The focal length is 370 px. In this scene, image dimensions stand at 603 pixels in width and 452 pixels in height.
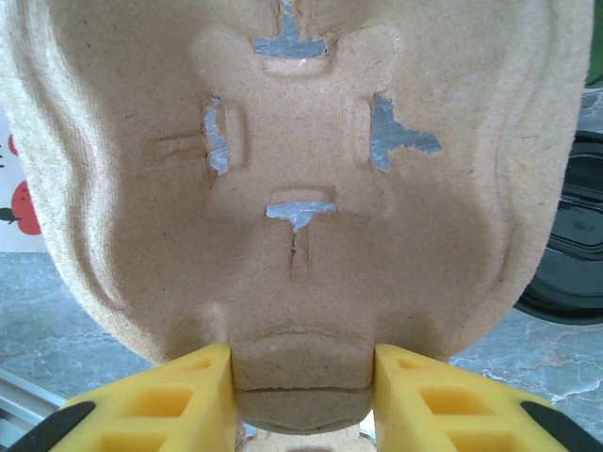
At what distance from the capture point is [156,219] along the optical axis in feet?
0.312

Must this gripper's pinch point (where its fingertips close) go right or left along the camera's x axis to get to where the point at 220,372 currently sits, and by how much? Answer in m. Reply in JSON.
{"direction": "left", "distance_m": 0.017}

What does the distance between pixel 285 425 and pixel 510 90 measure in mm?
90

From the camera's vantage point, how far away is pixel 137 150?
87 millimetres

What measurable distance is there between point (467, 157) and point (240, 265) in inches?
2.65

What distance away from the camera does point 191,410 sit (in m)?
0.061

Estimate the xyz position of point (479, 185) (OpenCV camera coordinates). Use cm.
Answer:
(4.0, -0.9, 8.5)

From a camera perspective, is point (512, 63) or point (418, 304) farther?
point (418, 304)

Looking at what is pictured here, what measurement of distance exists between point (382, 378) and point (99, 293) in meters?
0.066

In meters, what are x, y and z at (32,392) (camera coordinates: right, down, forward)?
(-0.251, 0.156, 0.336)

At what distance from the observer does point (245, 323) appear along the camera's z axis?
0.298ft

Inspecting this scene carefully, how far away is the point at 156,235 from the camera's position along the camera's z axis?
0.313ft

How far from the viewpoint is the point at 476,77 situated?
0.268ft

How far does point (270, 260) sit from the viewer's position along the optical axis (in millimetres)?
108

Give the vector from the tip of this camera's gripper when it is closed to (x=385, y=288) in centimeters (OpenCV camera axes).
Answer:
(2.1, -1.8, 0.5)

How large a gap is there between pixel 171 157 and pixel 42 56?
0.036 metres

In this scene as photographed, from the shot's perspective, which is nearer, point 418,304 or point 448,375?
point 448,375

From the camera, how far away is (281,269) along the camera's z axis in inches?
4.10

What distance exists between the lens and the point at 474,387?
0.068 meters

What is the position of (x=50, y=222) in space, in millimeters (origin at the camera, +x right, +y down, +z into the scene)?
(-53, 0, 76)

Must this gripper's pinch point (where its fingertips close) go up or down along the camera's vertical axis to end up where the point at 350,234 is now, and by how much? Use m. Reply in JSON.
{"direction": "up", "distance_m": 0.032}

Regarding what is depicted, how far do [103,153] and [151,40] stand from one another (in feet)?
0.104

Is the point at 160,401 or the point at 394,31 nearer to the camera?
the point at 160,401

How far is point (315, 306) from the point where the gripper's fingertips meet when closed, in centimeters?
1.4
